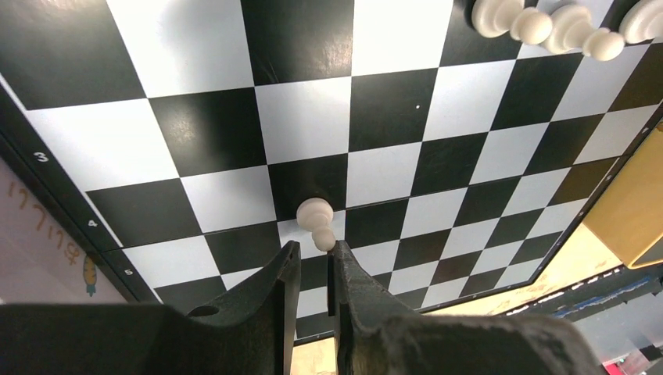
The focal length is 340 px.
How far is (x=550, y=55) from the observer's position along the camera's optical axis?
124 mm

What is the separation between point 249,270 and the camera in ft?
0.56

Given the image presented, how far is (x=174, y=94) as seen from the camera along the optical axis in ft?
0.33

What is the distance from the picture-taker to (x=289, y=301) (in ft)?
0.33

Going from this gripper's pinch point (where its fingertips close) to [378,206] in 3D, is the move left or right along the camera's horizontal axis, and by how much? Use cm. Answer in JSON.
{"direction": "right", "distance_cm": 2.7}

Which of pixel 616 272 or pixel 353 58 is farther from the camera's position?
pixel 616 272

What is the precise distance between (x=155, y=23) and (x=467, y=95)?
10.5 centimetres

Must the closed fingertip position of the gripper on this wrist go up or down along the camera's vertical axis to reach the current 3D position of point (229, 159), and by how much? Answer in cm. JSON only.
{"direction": "up", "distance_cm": 3.6}

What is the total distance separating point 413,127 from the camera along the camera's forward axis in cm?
13.2

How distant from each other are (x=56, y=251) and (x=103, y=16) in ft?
0.28

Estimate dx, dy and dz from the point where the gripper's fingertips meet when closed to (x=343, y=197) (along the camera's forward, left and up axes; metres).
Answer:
(0.001, -0.011, 0.022)

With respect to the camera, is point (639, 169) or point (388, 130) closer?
point (388, 130)

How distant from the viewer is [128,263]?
144mm

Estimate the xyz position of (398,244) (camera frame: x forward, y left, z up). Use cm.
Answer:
(18.6, -3.4, -2.9)

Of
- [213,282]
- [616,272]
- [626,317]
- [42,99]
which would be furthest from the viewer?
[626,317]

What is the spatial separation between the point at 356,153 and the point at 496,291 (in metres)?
0.21

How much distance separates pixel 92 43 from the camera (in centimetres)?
8.6

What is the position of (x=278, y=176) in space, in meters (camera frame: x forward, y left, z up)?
(0.132, 0.023, 0.005)

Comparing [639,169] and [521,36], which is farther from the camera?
[639,169]

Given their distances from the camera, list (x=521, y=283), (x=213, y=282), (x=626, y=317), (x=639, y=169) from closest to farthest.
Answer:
(x=213, y=282), (x=639, y=169), (x=521, y=283), (x=626, y=317)

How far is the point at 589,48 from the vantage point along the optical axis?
10.4 cm

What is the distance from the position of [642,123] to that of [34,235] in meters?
0.27

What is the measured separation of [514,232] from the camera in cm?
21.2

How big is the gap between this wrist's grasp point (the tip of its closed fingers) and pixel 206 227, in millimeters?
49

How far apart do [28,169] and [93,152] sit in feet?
0.07

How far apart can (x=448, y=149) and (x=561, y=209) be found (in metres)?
0.12

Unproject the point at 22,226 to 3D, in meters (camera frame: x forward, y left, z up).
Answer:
(0.105, 0.100, -0.011)
